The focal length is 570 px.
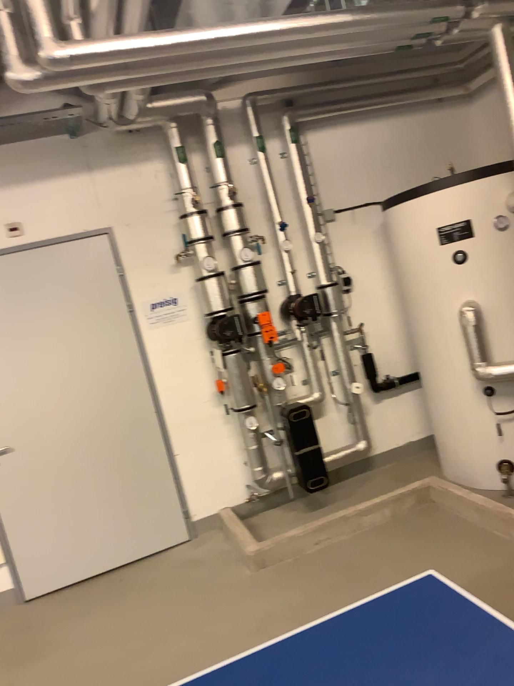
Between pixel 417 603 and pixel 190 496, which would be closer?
pixel 417 603

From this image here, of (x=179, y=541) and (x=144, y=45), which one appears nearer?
(x=144, y=45)

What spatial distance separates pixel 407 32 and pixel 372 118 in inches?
58.1

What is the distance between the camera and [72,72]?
2.44 metres

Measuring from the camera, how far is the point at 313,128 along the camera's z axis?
14.0ft

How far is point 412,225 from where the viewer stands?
362cm

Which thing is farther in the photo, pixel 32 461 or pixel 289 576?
pixel 32 461

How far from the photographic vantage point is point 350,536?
3453mm

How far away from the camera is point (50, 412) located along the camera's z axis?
375 cm

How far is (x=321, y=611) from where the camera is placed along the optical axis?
281cm

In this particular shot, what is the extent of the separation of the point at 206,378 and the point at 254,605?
159 cm

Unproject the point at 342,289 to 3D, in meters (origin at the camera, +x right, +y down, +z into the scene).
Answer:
(0.66, -0.35, 4.35)

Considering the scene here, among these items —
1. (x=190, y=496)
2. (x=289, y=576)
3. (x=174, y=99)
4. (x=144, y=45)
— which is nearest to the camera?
(x=144, y=45)

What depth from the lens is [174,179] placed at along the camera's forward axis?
157 inches

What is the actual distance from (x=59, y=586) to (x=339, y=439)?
2217mm

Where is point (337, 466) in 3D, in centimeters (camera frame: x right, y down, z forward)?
(64, 102, 445)

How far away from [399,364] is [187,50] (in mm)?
2934

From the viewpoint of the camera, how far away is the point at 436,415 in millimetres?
4020

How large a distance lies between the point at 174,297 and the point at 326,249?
4.03 ft

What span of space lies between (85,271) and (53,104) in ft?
3.54

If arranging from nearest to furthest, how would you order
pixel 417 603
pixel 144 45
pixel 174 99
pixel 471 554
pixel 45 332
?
pixel 417 603 < pixel 144 45 < pixel 471 554 < pixel 174 99 < pixel 45 332

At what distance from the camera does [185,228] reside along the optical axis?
392 centimetres

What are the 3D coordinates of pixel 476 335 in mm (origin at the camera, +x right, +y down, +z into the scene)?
(1332, -3, 3439)
